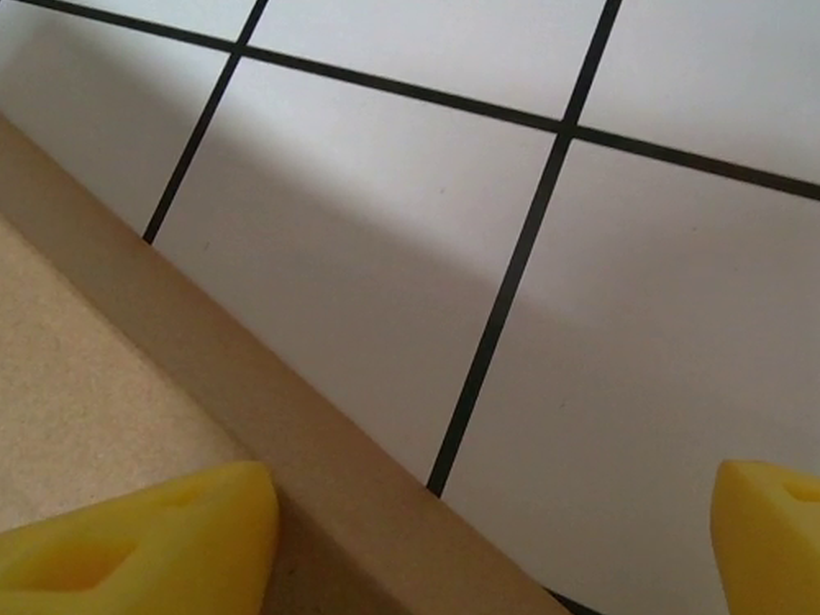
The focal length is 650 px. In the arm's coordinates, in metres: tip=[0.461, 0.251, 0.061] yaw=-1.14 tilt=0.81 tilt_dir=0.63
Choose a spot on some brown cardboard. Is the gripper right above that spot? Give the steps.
Brown cardboard: pixel (91, 346)
Where the gripper would land: (536, 490)
Error right in the image ≈ -0.071 m
Error up in the image ≈ 0.025 m
Image right, in the arm's axes = (cos(yaw), sin(yaw)) = (cos(-1.14), sin(-1.14)) = (0.418, -0.909)
Image up, in the arm's axes = (-sin(yaw), cos(yaw)) = (0.909, 0.418)
Move = error right * image right + error up * image up = -0.071 * (0.418, -0.909) + 0.025 * (0.909, 0.418) = (-0.007, 0.075) m
Target = tip + move = (0.461, 0.251) + (-0.007, 0.075) = (0.454, 0.326) m
Length of the move = sqrt((-0.007)^2 + 0.075^2) = 0.075 m
Lined up (within 0.02 m)? 0.075 >= 0.02, so no
